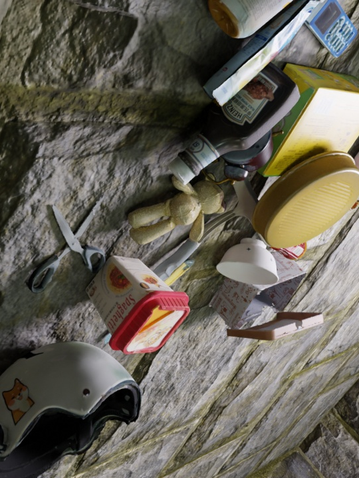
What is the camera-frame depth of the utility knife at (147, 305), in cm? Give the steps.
Opposite edges: (135, 258), (135, 354)
True size across the line of sight: about 17.0 cm
Apparent size = 354 - 258 = 96 px
Focal length: about 610 px
Depth = focal length * true size / apparent size = 610 * 17.0 / 96 = 108.0 cm
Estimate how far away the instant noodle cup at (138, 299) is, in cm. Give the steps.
Opposite edges: (92, 280), (170, 337)
True size across the line of sight: about 14.7 cm
Apparent size = sqrt((170 - 92)^2 + (337 - 280)^2) = 97 px
Depth = focal length * true size / apparent size = 610 * 14.7 / 97 = 92.4 cm
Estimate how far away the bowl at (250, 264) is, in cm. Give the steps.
Opposite edges: (215, 267), (276, 267)
True size across the line of sight: about 11.5 cm
Apparent size = 276 - 215 = 61 px
Depth = focal length * true size / apparent size = 610 * 11.5 / 61 = 115.0 cm
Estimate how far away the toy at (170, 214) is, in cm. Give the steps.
Opposite edges: (131, 212), (222, 212)
True size across the line of sight: about 13.5 cm
Apparent size = 222 - 131 = 91 px
Depth = focal length * true size / apparent size = 610 * 13.5 / 91 = 90.5 cm
